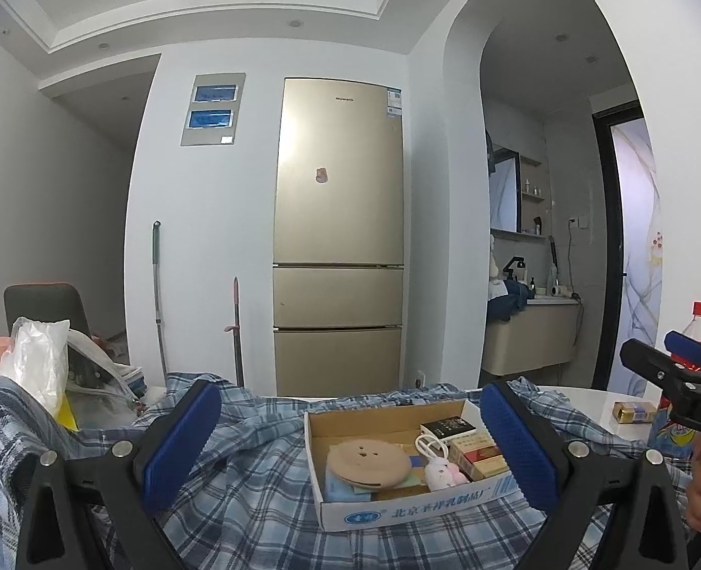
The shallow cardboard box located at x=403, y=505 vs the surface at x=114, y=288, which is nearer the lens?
shallow cardboard box located at x=403, y=505
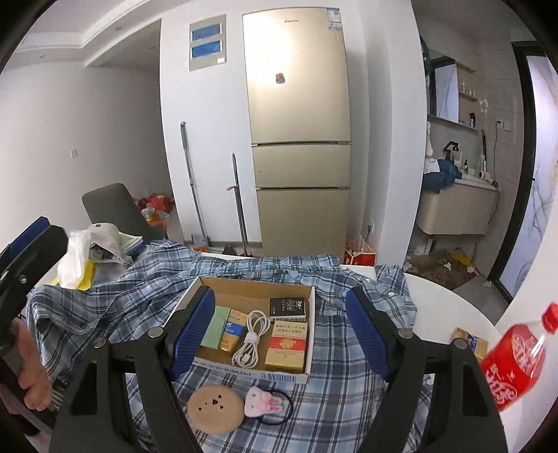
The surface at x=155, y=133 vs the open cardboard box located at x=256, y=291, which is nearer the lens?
open cardboard box located at x=256, y=291
